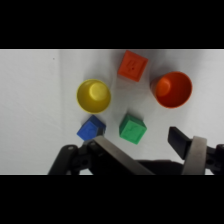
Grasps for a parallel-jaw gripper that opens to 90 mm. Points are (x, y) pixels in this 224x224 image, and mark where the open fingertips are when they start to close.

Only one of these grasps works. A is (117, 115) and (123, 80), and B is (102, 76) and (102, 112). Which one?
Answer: B

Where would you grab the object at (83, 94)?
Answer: [[82, 81], [107, 108]]

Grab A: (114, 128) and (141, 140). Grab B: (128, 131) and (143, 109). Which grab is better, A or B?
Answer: A

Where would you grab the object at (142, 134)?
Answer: [[118, 134], [143, 119]]

